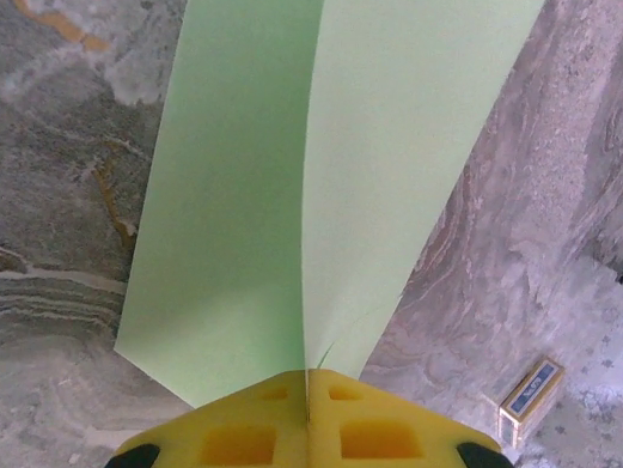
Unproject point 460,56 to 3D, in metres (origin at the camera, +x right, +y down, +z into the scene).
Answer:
(0.032, -0.038, 0.100)

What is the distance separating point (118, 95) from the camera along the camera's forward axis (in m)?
0.069

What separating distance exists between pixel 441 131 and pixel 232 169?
0.057 m

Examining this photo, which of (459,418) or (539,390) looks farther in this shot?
(539,390)

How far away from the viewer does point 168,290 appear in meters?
0.085

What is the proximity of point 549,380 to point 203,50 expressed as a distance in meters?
0.398

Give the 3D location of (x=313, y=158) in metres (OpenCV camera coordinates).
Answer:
(0.000, -0.014, 0.084)

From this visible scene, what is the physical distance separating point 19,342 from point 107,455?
0.141ft

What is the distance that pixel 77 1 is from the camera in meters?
0.060

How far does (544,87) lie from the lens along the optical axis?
158mm

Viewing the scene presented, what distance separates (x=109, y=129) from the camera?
0.071 meters

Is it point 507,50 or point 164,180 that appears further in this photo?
point 507,50

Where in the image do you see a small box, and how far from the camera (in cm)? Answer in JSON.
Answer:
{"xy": [531, 391], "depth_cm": 37.6}

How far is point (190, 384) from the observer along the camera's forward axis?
0.103m

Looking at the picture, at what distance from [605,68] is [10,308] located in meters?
0.213

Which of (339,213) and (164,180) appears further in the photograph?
(339,213)

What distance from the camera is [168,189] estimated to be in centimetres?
7.6

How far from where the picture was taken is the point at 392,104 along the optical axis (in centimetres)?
9.4
